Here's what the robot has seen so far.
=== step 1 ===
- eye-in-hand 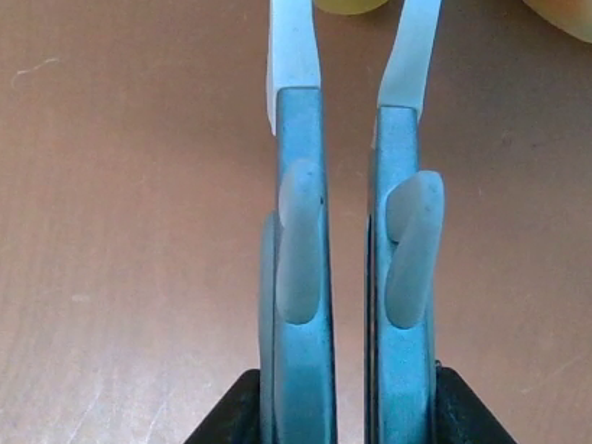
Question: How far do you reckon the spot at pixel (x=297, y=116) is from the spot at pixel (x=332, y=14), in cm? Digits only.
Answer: 9.2

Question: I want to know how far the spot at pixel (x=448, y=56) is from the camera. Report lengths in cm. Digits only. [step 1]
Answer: 16.3

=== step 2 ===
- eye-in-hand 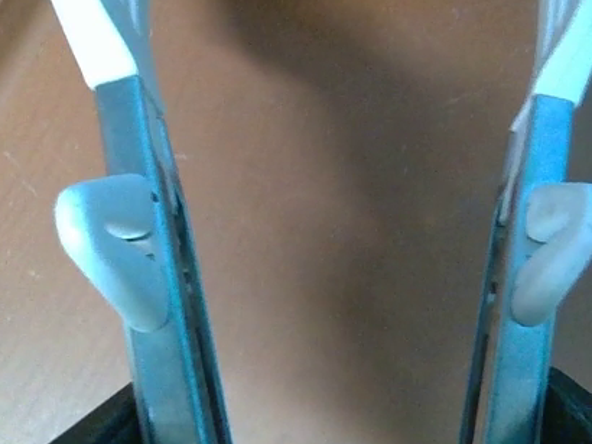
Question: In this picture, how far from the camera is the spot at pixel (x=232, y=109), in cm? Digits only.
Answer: 14.8

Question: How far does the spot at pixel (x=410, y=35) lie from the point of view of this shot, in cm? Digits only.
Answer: 14.5

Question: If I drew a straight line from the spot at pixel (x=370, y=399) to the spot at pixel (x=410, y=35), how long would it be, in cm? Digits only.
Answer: 9.4

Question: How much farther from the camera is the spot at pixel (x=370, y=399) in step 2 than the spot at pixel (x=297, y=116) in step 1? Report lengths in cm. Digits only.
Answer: 5.8

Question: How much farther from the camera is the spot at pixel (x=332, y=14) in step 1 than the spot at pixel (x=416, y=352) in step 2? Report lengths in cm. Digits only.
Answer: 2.2

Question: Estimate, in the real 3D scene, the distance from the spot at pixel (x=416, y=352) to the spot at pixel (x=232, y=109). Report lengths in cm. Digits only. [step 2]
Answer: 7.7

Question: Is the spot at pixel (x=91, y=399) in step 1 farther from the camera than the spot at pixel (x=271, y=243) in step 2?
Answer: Yes.

